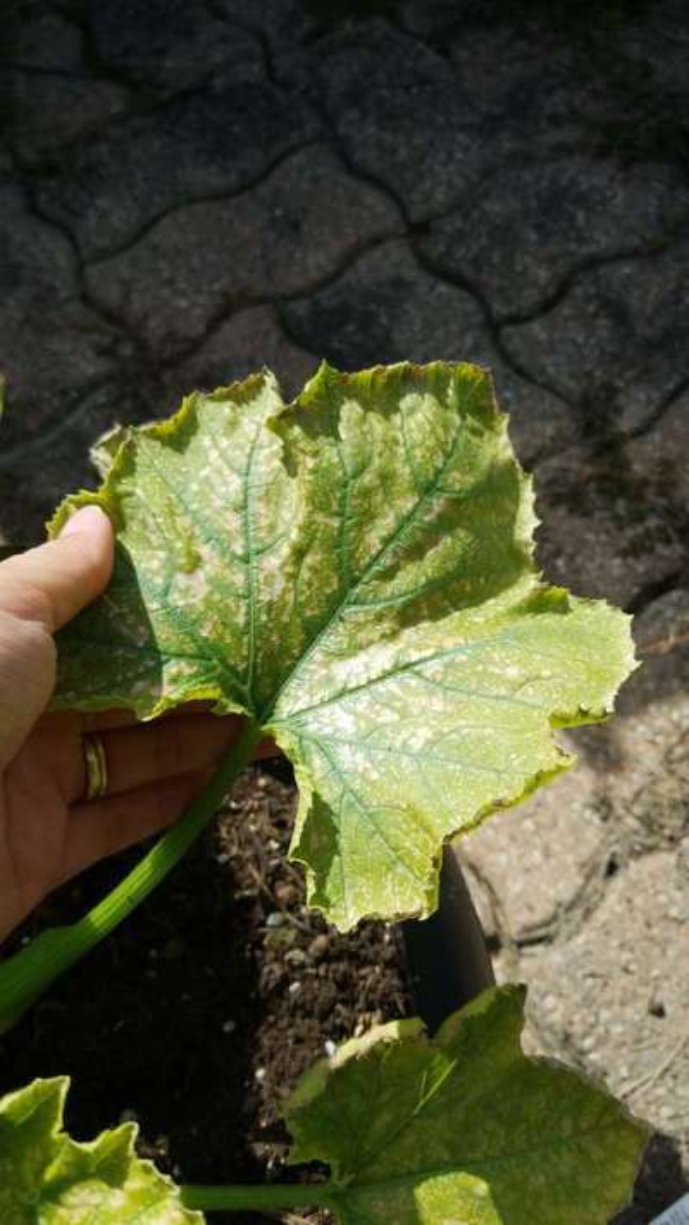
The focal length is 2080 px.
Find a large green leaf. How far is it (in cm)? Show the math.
Position in the image: (347, 612)
Edges: (171, 421), (522, 793)
Size in pixels = √((522 - 171)² + (793 - 421)²) = 511 px
Physical size ≈ 15.2 cm
Depth = focal length · physical size / size in pixels = 2080 · 15.2 / 511 = 61.9 cm
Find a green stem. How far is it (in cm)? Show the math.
Position in the image: (259, 1198)
Edges: (183, 1200), (336, 1194)
Size in pixels = √((336 - 183)² + (1200 - 1194)²) = 153 px
Physical size ≈ 4.4 cm
Depth = focal length · physical size / size in pixels = 2080 · 4.4 / 153 = 59.8 cm
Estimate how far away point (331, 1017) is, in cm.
70.9
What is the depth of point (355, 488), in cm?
61.9
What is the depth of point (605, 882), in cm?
88.7
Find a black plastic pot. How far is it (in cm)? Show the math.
Position in the image: (446, 950)
Edges: (431, 1032), (453, 848)
Size in pixels = √((453 - 431)² + (1032 - 848)²) = 185 px
Physical size ≈ 6.3 cm
Depth = focal length · physical size / size in pixels = 2080 · 6.3 / 185 = 70.8 cm
